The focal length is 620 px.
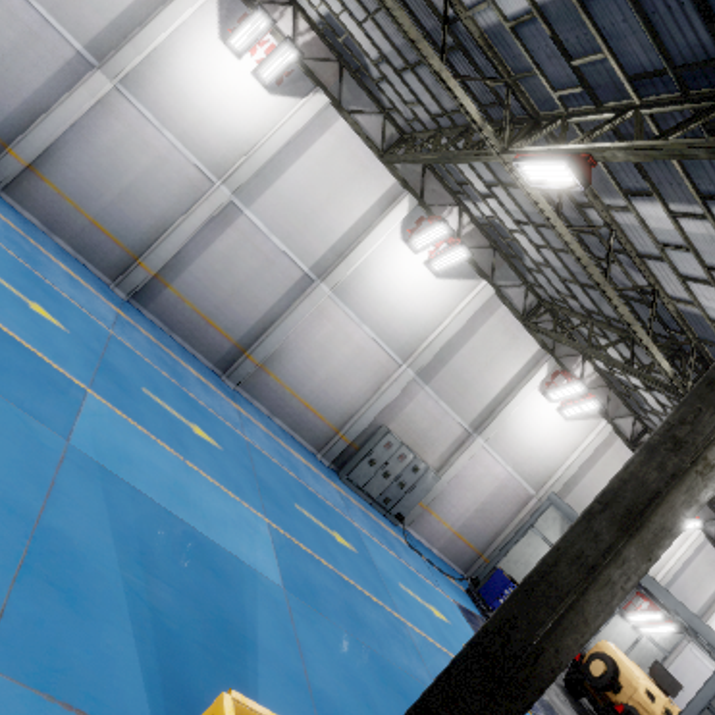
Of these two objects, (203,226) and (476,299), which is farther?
(476,299)

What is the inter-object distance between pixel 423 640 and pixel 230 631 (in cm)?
686

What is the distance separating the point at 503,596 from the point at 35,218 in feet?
58.8

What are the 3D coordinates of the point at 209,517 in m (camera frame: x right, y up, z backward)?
(-2.28, -2.46, -10.20)

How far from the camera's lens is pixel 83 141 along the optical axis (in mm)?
16182

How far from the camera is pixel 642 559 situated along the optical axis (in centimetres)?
430

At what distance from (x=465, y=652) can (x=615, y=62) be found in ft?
26.3

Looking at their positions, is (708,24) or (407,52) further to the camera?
(407,52)

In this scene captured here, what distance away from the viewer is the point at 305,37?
16789 millimetres

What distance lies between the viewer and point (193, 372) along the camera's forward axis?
1687 cm

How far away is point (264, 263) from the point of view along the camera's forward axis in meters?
18.3

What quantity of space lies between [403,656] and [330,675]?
130 inches

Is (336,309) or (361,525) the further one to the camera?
(336,309)

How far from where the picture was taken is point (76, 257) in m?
17.0

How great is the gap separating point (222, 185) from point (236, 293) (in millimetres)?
3135

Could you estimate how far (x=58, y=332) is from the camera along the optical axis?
38.1ft

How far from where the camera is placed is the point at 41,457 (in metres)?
7.85

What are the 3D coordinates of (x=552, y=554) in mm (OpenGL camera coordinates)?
(1435, -1415, -4534)

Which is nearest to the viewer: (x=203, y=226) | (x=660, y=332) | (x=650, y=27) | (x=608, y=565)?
(x=608, y=565)

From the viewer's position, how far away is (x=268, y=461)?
1557 cm

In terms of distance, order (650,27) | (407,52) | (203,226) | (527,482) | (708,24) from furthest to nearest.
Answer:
(527,482), (203,226), (407,52), (650,27), (708,24)

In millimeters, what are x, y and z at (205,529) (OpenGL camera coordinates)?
(-2237, -2521, -9757)

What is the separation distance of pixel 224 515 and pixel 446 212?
12.4 metres
